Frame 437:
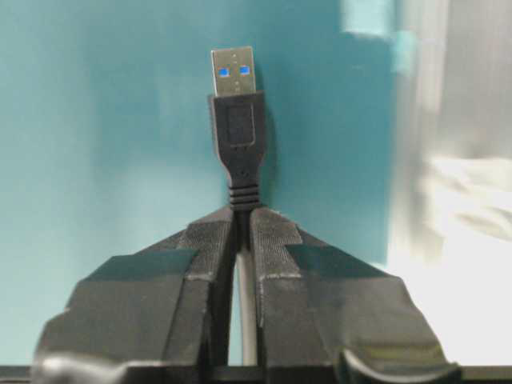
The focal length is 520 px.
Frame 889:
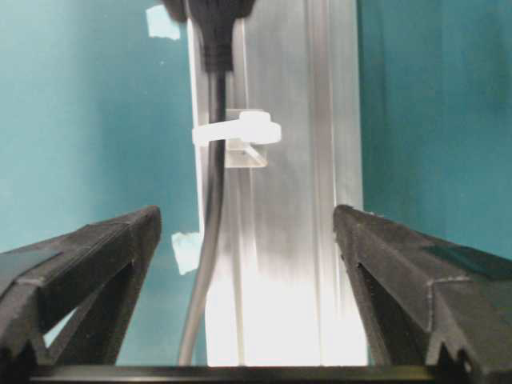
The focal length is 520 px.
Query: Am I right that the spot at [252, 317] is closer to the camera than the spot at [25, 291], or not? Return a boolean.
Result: false
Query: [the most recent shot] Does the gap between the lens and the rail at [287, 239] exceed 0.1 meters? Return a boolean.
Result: true
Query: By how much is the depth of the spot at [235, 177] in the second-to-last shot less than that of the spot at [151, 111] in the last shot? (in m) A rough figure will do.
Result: 0.05 meters
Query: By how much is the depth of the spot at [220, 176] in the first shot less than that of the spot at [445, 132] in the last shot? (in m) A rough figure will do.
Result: 0.04 meters
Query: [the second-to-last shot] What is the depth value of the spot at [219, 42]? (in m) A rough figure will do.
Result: 0.16 meters
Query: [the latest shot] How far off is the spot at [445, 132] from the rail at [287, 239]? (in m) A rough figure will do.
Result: 0.08 meters
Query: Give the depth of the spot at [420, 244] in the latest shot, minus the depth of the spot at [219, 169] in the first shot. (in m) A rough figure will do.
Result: -0.06 meters
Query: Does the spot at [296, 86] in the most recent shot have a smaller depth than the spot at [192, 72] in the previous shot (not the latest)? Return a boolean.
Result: false
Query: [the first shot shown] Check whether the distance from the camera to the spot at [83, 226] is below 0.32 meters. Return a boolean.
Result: true
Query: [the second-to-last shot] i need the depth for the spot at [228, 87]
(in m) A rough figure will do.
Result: 0.15 meters
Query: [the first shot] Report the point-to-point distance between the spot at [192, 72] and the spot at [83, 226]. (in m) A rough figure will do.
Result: 0.06 meters
